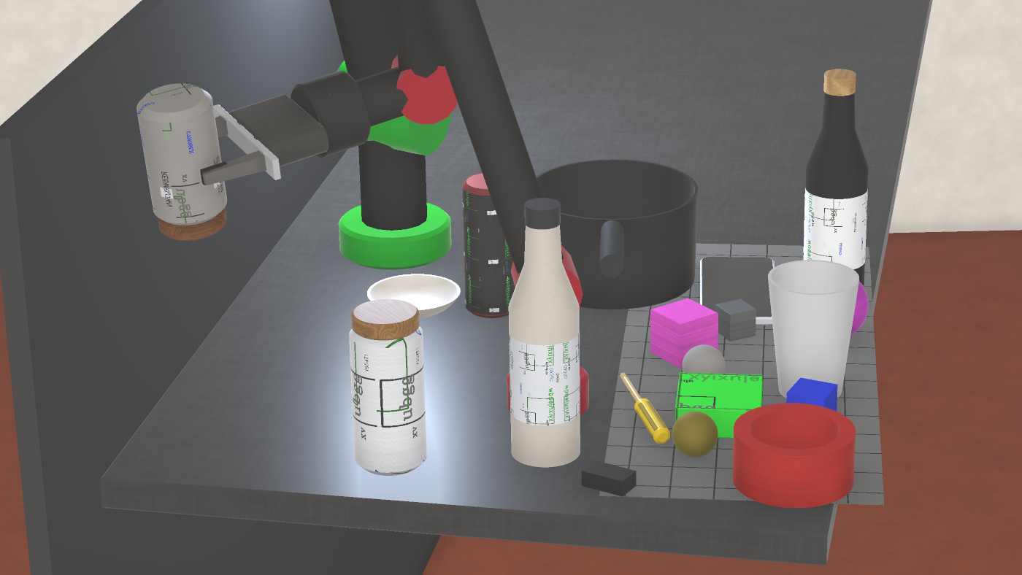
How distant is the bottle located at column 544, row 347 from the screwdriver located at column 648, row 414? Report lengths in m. 0.15
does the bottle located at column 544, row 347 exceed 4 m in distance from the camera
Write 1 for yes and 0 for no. 0
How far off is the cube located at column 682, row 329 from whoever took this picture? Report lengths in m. 2.44
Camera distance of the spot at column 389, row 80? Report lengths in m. 2.31
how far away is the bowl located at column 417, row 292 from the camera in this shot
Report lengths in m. 2.62
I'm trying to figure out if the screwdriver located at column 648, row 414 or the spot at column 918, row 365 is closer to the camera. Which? screwdriver located at column 648, row 414
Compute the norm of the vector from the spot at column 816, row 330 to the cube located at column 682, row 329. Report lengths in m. 0.15
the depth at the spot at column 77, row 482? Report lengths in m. 2.36
